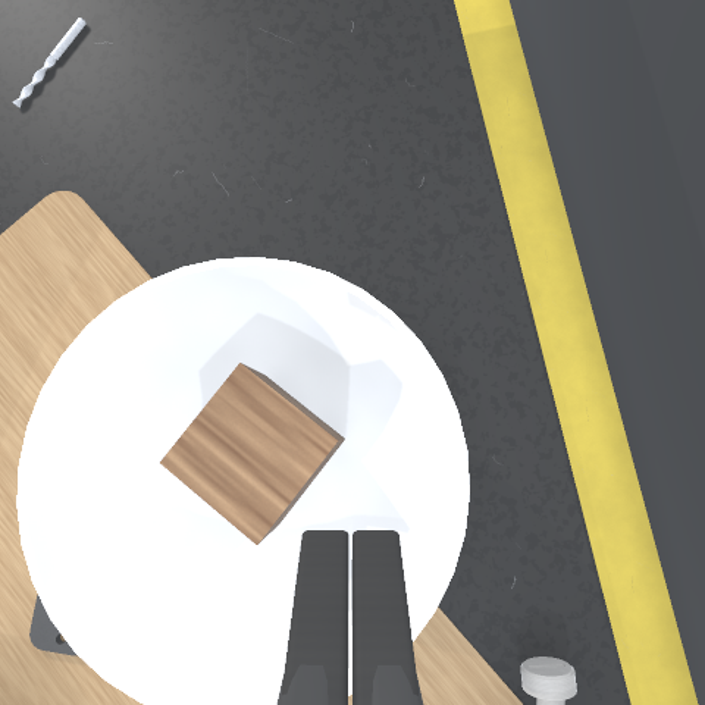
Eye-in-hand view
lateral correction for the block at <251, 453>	left
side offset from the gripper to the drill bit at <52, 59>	left: 141 mm
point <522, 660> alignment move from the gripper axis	right: 67 mm and down: 110 mm
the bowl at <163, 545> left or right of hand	left
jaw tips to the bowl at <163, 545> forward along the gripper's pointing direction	85 mm
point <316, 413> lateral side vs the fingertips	left
